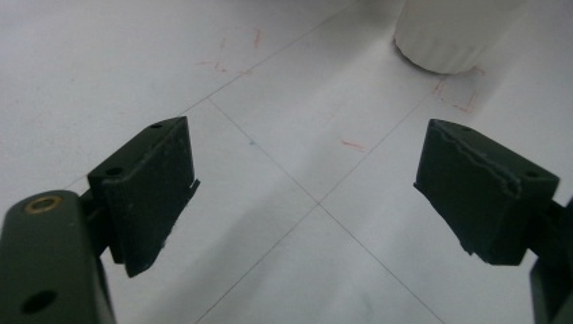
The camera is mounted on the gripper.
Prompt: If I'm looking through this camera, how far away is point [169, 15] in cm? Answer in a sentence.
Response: I'd say 20.9 centimetres.

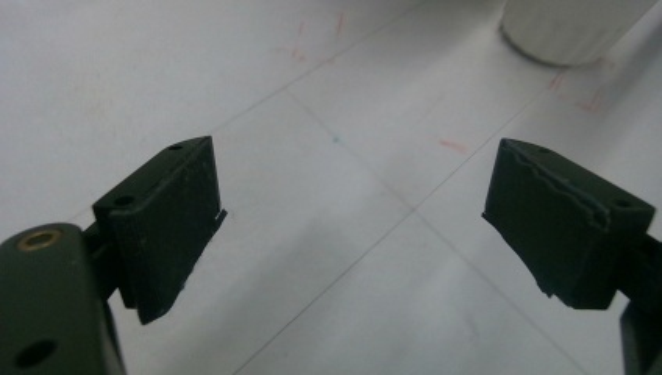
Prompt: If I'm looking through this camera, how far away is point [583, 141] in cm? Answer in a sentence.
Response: I'd say 17.1 centimetres.

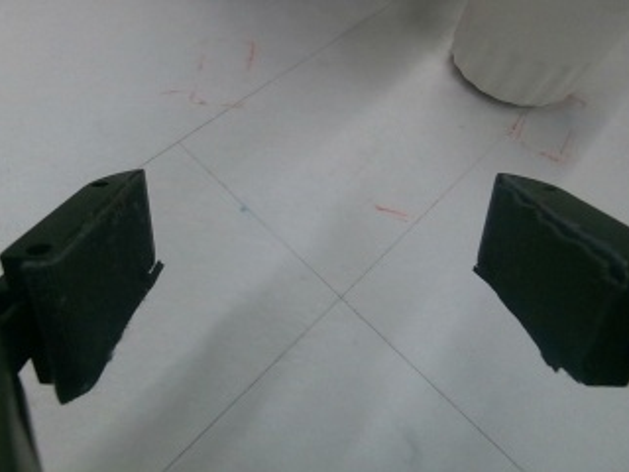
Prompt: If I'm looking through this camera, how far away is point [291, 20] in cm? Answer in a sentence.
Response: I'd say 21.6 centimetres.

